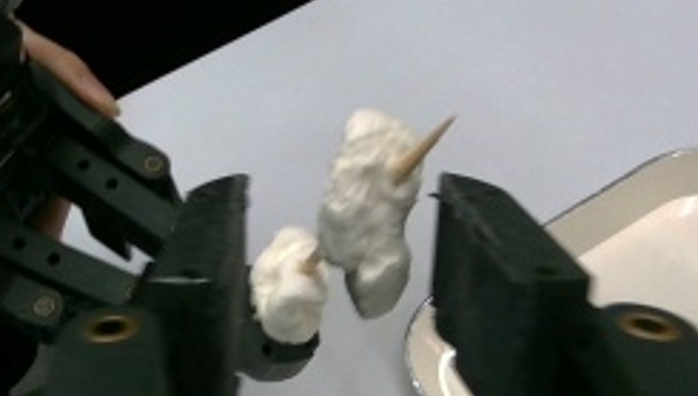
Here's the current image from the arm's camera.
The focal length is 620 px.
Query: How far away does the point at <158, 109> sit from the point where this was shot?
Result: ~45.0 cm.
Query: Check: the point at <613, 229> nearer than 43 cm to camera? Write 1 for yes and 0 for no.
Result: 1
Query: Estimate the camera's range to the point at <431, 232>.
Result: ~28.0 cm.
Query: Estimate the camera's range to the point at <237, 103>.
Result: ~41.7 cm.
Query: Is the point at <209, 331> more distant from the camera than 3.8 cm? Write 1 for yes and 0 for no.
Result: 1
